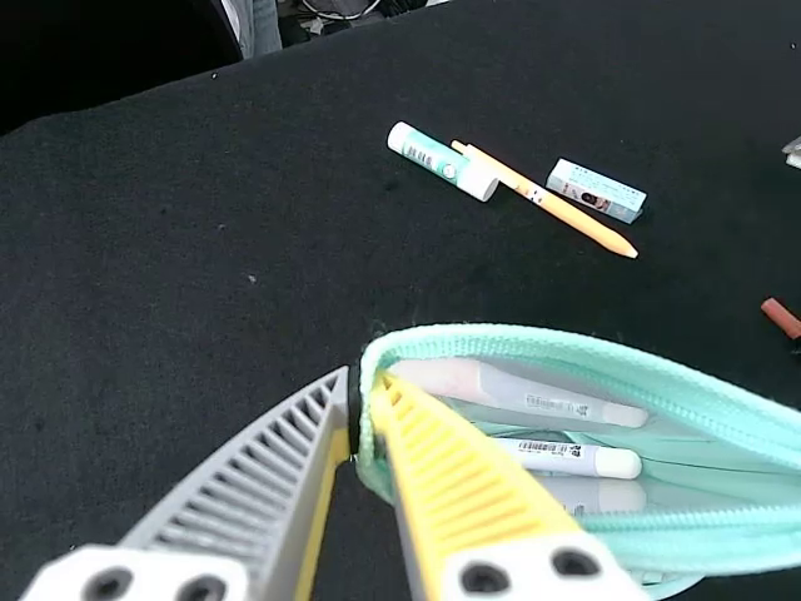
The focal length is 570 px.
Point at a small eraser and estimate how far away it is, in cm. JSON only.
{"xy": [591, 188], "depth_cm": 31.7}
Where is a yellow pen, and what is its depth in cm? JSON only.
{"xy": [523, 187], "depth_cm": 32.1}
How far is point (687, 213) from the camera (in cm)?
31.5
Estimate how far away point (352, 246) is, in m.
0.317
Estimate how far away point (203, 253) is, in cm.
31.9
